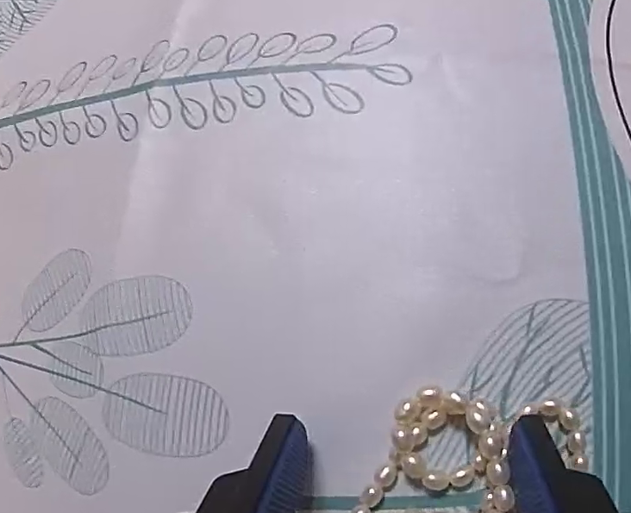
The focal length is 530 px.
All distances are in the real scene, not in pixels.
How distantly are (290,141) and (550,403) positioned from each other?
0.107 m

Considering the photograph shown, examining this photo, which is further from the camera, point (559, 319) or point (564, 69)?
point (564, 69)

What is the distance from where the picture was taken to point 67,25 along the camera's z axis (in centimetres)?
20.1

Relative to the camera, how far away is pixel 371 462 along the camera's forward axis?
128 mm

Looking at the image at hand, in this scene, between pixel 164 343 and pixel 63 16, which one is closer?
pixel 164 343

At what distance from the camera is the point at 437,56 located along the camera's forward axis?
16.2 centimetres

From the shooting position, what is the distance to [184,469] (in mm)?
137

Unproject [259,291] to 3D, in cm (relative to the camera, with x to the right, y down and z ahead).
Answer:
(-1.6, 1.0, 14.8)

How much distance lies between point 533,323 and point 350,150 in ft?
0.239

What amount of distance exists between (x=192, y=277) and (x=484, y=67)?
111 millimetres

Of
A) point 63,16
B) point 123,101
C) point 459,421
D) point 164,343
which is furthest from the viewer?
point 63,16

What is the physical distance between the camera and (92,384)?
14.9 centimetres

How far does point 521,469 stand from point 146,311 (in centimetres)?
11.1

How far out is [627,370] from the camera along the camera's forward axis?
12.2 cm

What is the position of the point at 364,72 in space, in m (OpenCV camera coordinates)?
(0.014, -0.059, 0.164)

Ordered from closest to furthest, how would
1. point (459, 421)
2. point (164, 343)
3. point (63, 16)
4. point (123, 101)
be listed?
1. point (459, 421)
2. point (164, 343)
3. point (123, 101)
4. point (63, 16)

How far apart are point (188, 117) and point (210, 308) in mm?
66

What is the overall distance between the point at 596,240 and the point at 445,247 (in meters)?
0.044

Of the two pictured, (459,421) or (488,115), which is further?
(488,115)

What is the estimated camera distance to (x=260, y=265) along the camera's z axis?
0.150m

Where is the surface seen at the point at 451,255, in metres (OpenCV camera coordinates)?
(0.037, 0.000, 0.141)

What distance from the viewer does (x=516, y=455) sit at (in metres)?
0.106

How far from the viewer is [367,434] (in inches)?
5.15
